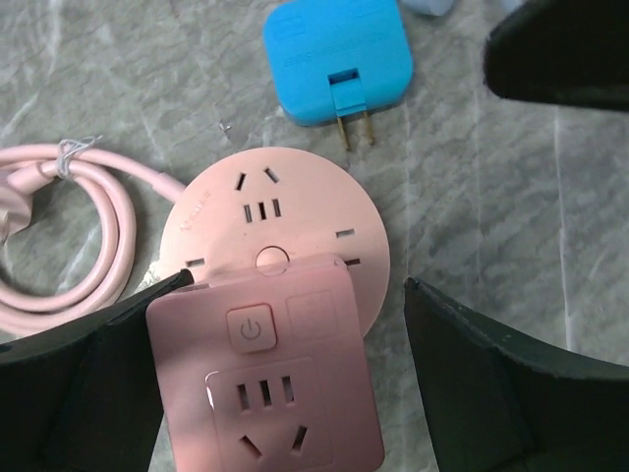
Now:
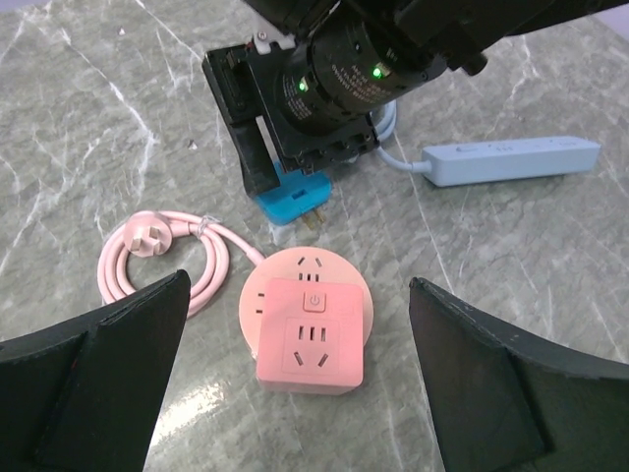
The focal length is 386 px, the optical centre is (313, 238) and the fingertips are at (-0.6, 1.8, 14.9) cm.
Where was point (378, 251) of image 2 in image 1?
[451, 208]
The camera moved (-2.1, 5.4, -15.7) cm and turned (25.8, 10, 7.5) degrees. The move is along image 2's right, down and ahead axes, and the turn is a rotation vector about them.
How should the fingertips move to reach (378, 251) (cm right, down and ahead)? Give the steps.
Same point in image 1: (451, 208)
Lens distortion: small
With the camera's turn undone = (451, 208) rotated by (-25.8, -10, -7.5) degrees = (390, 372)
Shift in y = 372 - 251 = 121 px
Pixels from centre = 372 - 238 = 134 px
Depth = (focal length * move down - pixels from centre * move ahead) / shift = (386 * 5.4 - 134 * (-15.7)) / 121 = (2084.4 - (-2103.8)) / 121 = 4188.2 / 121 = 34.6 cm
Right of the camera = (x - centre x) * depth / focal length = (378 - 313) * 34.6 / 386 = 5.8 cm
Down from the camera = (y - centre y) * depth / focal length = (251 - 238) * 34.6 / 386 = 1.2 cm
Offset = (right, down, depth) - fingertips = (5.8, 1.2, 34.6) - (-0.6, 1.8, 14.9) = (6.4, -0.6, 19.7) cm
If I closed now, would that point be between the fingertips? no
